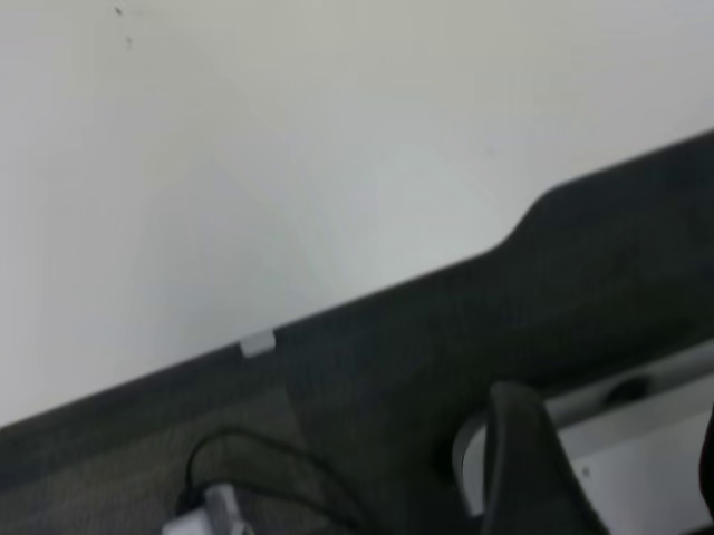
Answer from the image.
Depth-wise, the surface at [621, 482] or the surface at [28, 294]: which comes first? Between the surface at [621, 482] and the surface at [28, 294], the one more in the foreground is the surface at [28, 294].
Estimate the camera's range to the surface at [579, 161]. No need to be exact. The depth of the surface at [579, 161] is 18 inches.
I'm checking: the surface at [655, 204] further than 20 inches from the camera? yep
